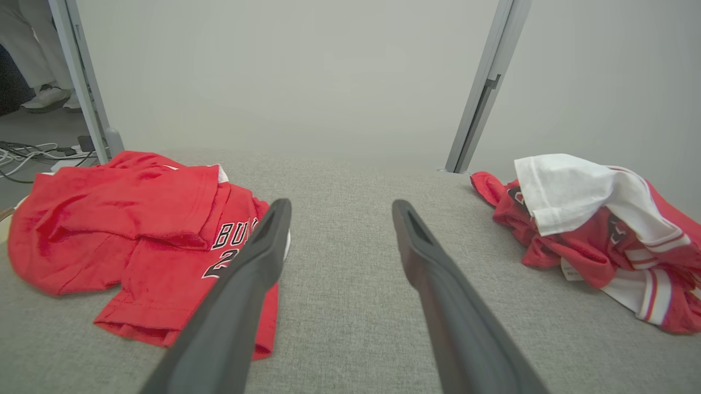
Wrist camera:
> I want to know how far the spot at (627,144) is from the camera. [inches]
26.9
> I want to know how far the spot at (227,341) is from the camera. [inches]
2.3
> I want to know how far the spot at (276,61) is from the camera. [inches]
25.3
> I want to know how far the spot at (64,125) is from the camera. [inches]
51.3
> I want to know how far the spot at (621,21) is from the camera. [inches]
21.6
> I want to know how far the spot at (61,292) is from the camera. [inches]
7.2
